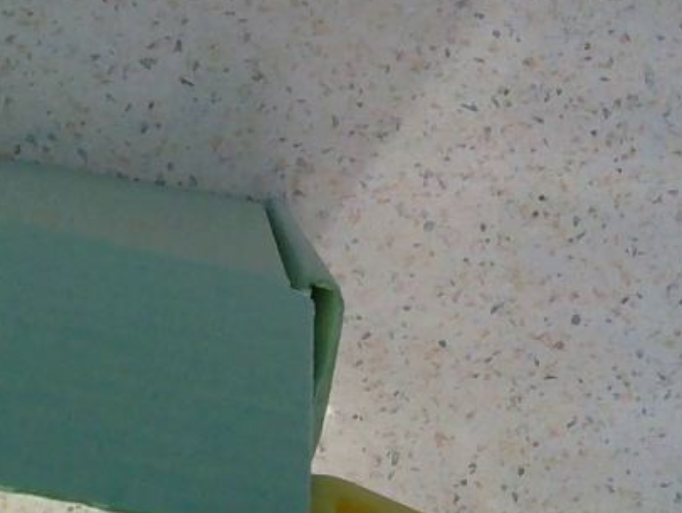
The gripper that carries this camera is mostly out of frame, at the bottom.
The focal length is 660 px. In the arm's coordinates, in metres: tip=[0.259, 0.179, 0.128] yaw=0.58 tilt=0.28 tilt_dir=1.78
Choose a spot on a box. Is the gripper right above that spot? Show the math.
Box: at (111, 343)
Where the gripper would land: (260, 302)
Offset right in the picture ~ -0.025 m
Offset up in the picture ~ 0.026 m (measured in the arm's xy plane; from this camera angle, the point appears below the landing spot)
Picture right, in the arm's axes = (cos(yaw), sin(yaw)) = (cos(0.58), sin(0.58)) = (0.836, 0.548)
Picture up, in the arm's axes = (-sin(yaw), cos(yaw)) = (-0.548, 0.836)
Move = offset right * picture right + offset up * picture up = -0.025 * (0.836, 0.548) + 0.026 * (-0.548, 0.836) = (-0.035, 0.008) m
New position = tip + move = (0.259, 0.179) + (-0.035, 0.008) = (0.224, 0.187) m
Distance to move = sqrt((-0.035)**2 + 0.008**2) = 0.036 m
Lined up (within 0.02 m)? 0.036 >= 0.02, so no
